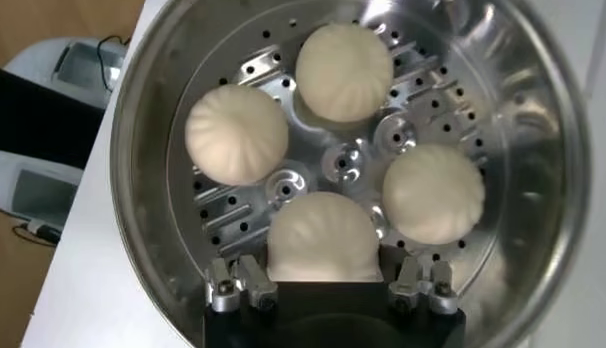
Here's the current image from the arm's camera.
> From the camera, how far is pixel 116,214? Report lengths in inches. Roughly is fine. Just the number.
7
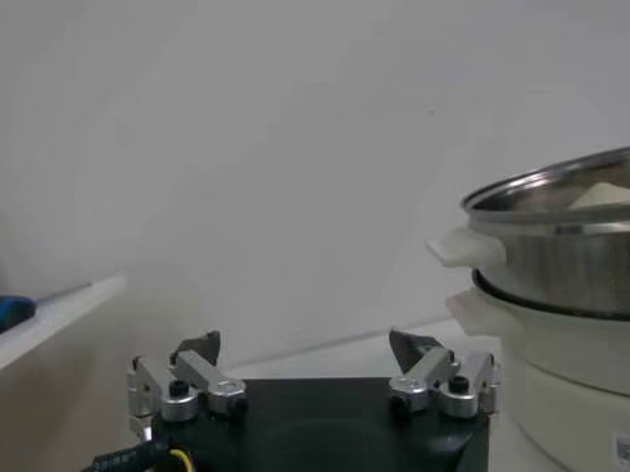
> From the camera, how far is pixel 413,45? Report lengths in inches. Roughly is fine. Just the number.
26
